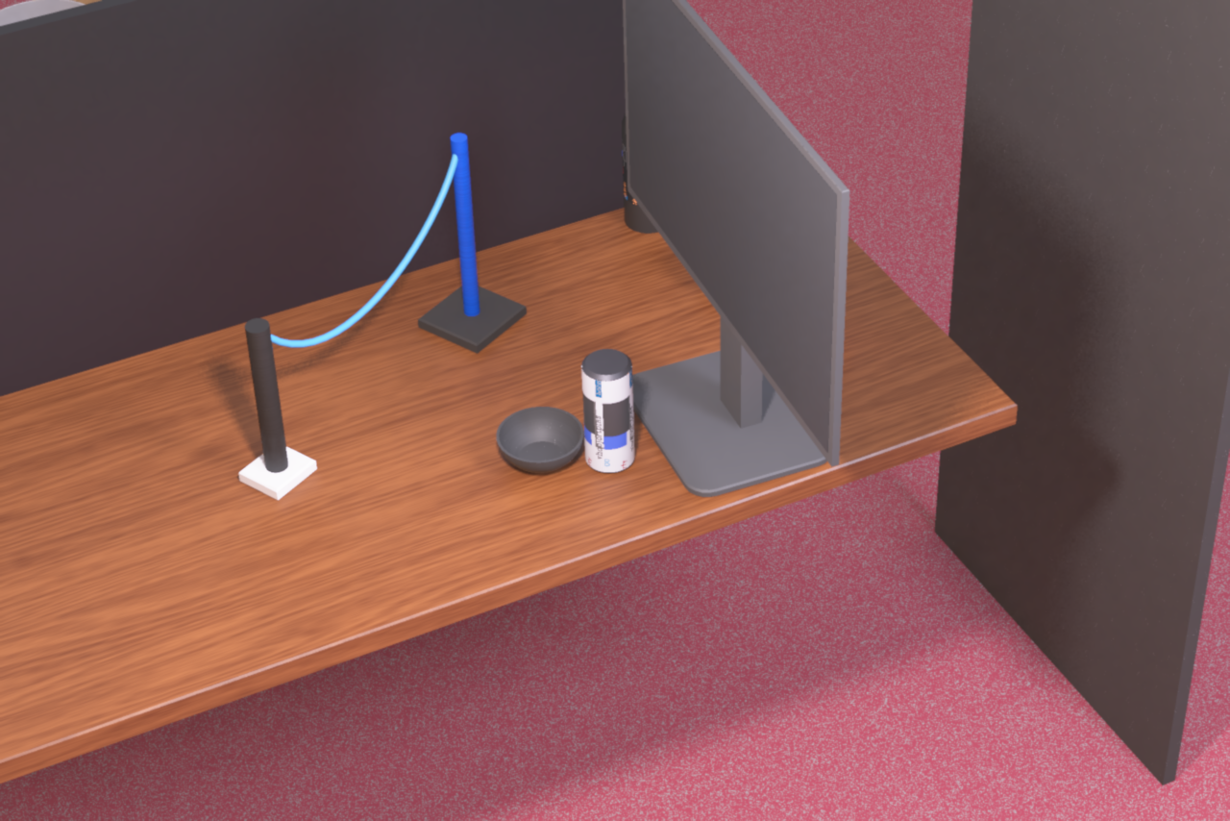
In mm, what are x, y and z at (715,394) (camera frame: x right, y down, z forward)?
(111, -18, 2821)

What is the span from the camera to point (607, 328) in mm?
2936

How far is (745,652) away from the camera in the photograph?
358.5cm

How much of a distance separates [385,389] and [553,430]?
212 mm

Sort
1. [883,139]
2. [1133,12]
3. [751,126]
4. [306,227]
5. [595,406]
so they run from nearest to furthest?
[751,126] < [595,406] < [1133,12] < [306,227] < [883,139]

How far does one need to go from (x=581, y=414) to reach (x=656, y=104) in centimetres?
35.3

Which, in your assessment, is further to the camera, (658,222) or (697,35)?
(658,222)

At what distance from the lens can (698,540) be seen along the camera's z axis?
3.768 metres

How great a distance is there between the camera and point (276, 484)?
8.907ft

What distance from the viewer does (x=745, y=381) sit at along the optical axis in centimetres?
273.5

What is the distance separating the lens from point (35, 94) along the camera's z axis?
9.787ft

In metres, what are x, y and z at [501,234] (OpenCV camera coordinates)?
(-0.152, -0.236, 3.419)

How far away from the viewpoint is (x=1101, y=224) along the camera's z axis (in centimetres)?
308.7

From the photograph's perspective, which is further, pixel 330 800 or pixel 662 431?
pixel 330 800

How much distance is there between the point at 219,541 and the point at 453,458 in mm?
270

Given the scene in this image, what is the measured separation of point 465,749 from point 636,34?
114.8cm

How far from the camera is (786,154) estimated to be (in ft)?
7.912
